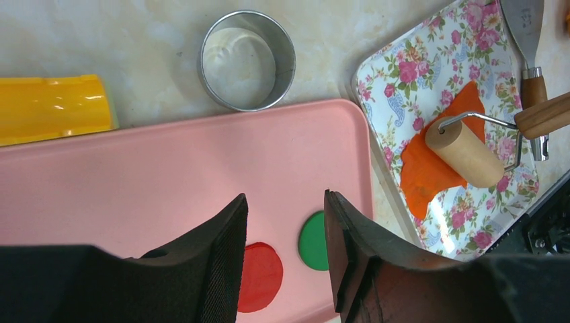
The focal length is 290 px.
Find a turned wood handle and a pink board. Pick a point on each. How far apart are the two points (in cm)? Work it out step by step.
Turned wood handle: at (543, 118), depth: about 26.0 cm
Pink board: at (115, 190), depth: about 21.3 cm
Difference in the image plane: about 36.3 cm
Depth difference = 26.0 - 21.3 = 4.7 cm
Distance = sqrt(difference in the image plane^2 + depth difference^2) = sqrt(36.3^2 + 4.7^2) = 36.6 cm
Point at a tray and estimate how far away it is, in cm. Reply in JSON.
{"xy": [454, 50], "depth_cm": 32.3}
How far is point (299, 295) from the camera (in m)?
0.288
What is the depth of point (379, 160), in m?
0.307
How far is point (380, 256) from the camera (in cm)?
7.5
